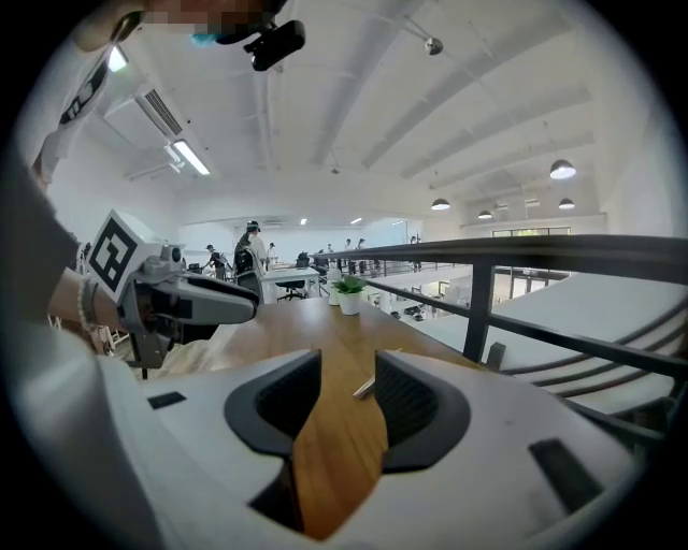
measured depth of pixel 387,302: 5.058 meters
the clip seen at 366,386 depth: 0.277 meters
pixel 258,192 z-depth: 3.834 meters
